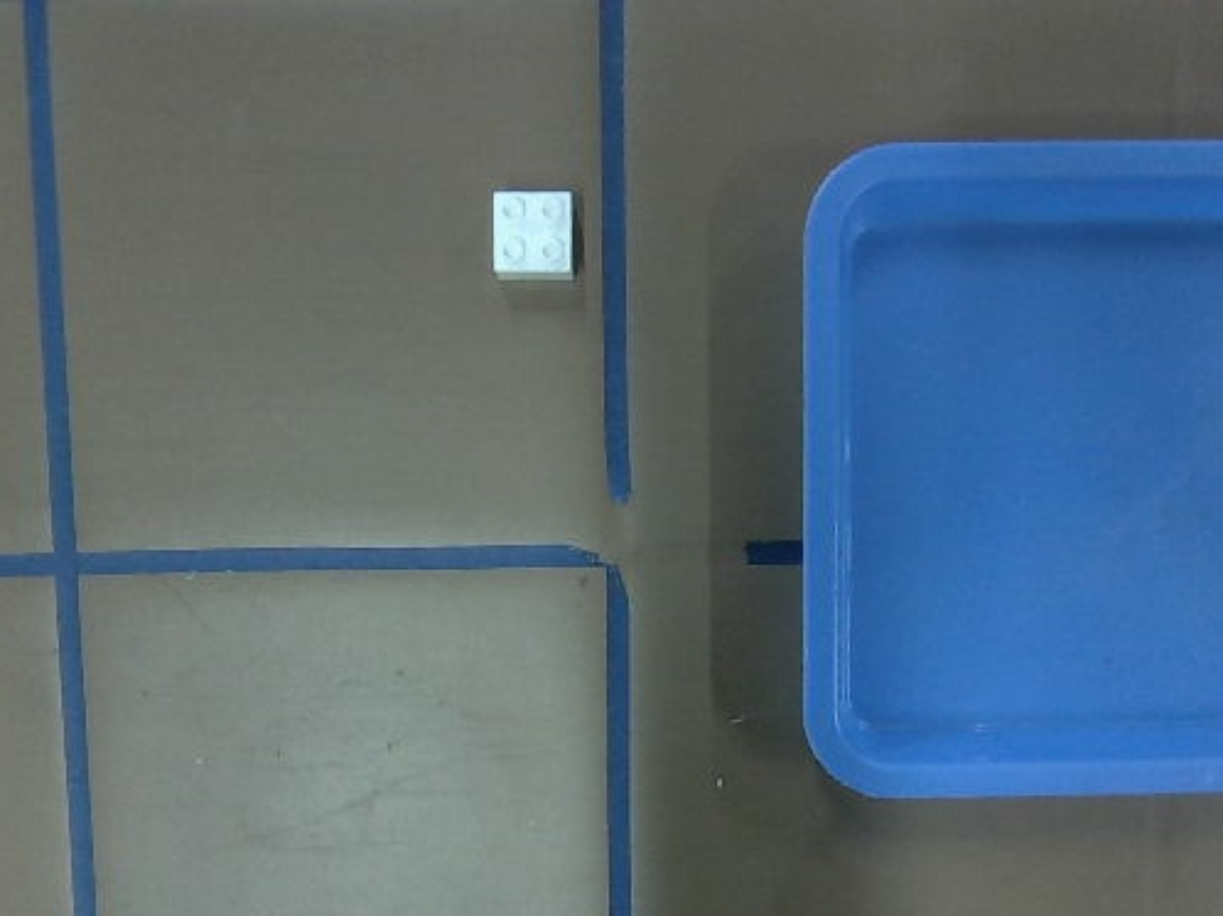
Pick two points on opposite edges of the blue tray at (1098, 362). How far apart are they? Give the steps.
True span ≈ 26.2 cm
Opposite edges: (1097, 143), (1097, 791)
Span in the image = 791 - 143 = 648 px
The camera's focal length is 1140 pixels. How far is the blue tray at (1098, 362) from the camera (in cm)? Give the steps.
Distance = focal length * true span / span in the image = 1140 * 26.2 / 648 = 46.1 cm
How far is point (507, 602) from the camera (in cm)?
49.9
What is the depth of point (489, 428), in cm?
49.2
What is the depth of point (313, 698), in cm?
50.2
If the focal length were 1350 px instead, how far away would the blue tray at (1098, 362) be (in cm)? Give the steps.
Distance = focal length * true span / span in the image = 1350 * 26.2 / 648 = 54.6 cm
